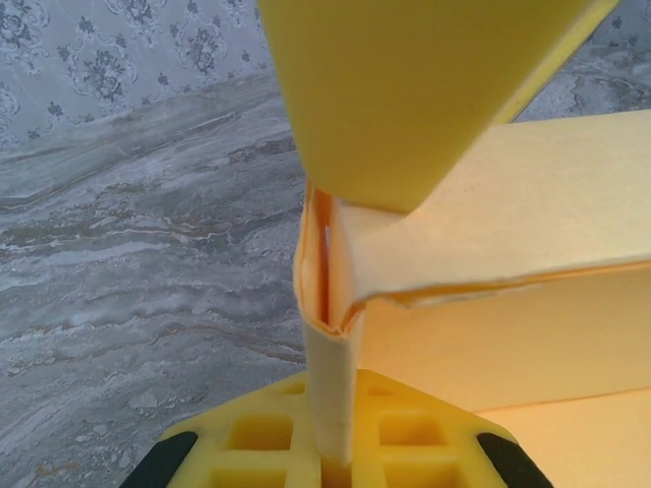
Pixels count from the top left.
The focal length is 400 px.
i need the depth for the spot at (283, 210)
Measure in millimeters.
244 millimeters
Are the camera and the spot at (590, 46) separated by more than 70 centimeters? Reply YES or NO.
NO
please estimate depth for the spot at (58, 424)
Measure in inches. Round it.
6 inches
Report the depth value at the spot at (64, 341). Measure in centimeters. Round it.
17 centimeters
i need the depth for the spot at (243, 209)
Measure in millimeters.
248 millimeters
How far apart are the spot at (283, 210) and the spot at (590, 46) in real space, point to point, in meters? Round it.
0.50 meters
